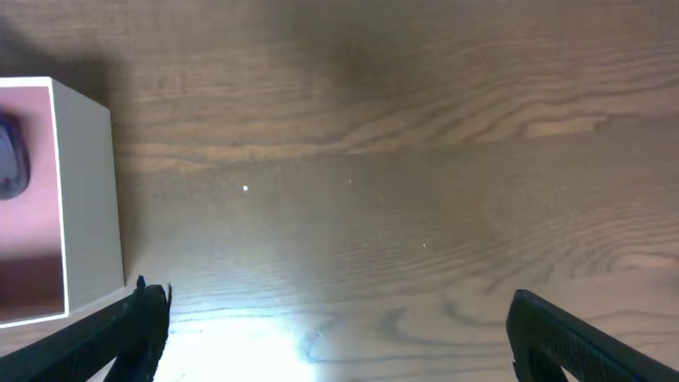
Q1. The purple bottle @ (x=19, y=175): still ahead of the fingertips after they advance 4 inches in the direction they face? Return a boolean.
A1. True

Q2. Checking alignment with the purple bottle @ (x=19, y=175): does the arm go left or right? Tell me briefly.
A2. From what I can see, left.

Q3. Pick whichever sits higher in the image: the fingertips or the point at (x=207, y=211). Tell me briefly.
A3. In the image, the point at (x=207, y=211) appears higher than the fingertips.

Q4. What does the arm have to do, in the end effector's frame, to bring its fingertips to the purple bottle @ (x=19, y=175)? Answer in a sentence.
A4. It's 12.3 inches to the left, 2.2 inches down and 9.3 inches forward.

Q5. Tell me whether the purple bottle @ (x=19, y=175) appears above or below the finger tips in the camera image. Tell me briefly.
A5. The purple bottle @ (x=19, y=175) appears above the finger tips in the camera image.

